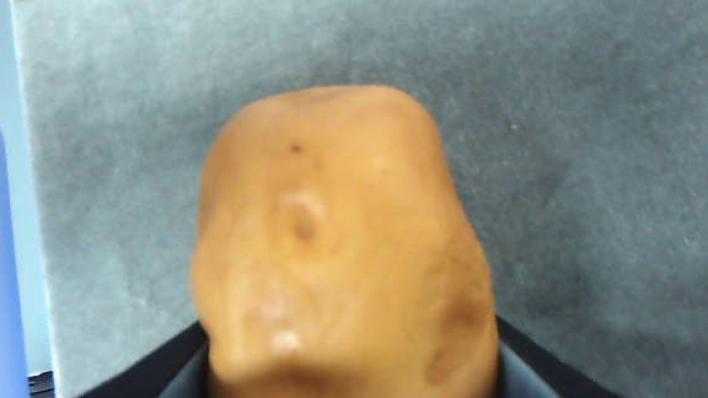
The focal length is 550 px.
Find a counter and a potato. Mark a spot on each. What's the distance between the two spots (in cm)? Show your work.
Counter: pixel (570, 105), depth ≈ 15.3 cm
Potato: pixel (343, 300), depth ≈ 8.6 cm
Gap across the image ≈ 7.4 cm
Depth gap = 15.3 - 8.6 = 6.7 cm
Straight-line distance = √(gap across the image² + depth gap²) = √(7.4² + 6.7²) = 10.0 cm
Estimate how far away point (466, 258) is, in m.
0.10
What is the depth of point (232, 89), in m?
0.17
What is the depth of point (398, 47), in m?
0.16
